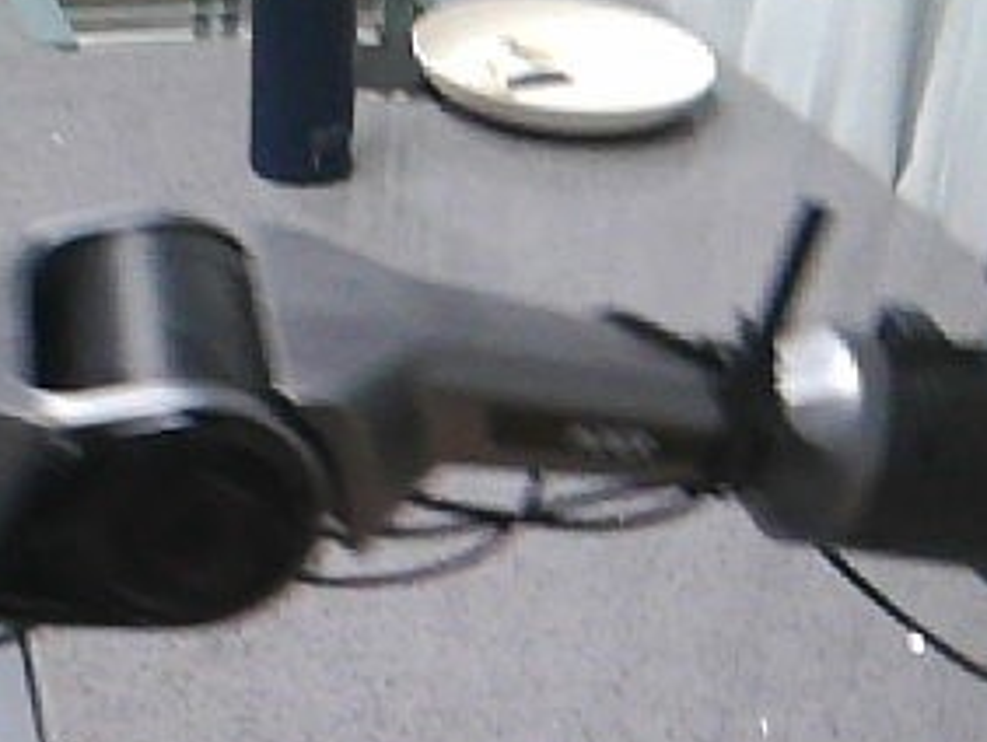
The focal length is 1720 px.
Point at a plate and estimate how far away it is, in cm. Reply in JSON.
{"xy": [523, 61], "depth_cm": 125.6}
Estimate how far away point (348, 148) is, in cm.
110.7
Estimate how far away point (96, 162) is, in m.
1.108
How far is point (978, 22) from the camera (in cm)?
104.0
